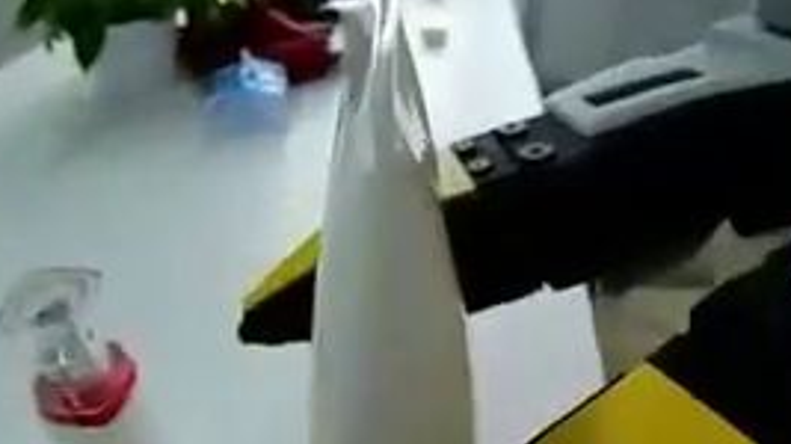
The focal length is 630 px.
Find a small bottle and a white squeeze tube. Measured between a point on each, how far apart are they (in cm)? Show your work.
Small bottle: pixel (90, 392), depth ≈ 21.6 cm
White squeeze tube: pixel (392, 404), depth ≈ 7.7 cm
Difference across the image ≈ 11.2 cm
Depth difference = 21.6 - 7.7 = 13.9 cm
Total distance = sqrt(difference across the image^2 + depth difference^2) = sqrt(11.2^2 + 13.9^2) = 17.9 cm
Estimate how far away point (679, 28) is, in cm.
120.7
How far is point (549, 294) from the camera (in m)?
0.470
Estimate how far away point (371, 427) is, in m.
0.077
